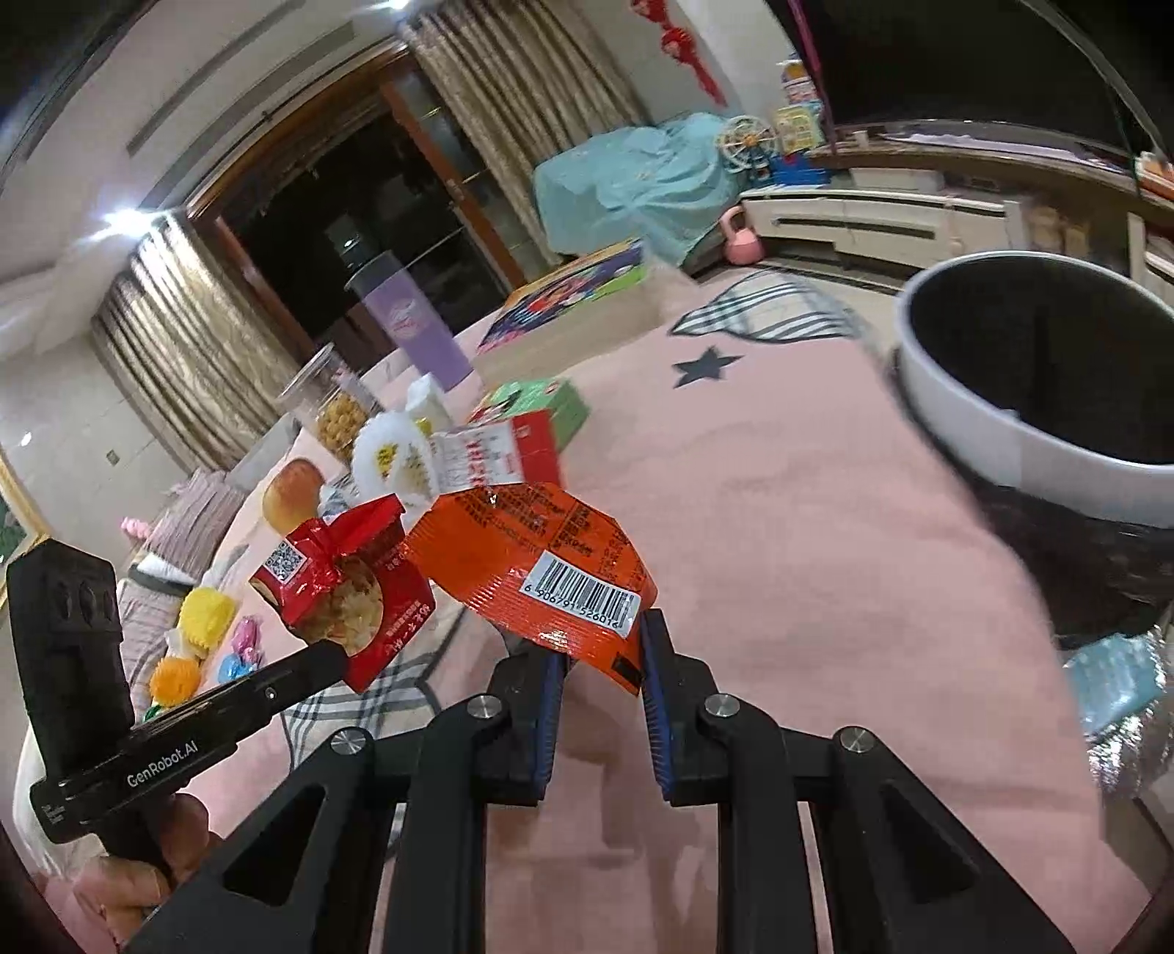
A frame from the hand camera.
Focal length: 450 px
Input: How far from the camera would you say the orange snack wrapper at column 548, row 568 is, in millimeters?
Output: 114 mm.
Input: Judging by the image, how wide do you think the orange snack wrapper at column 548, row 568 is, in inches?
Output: I'd put it at 2.5 in.
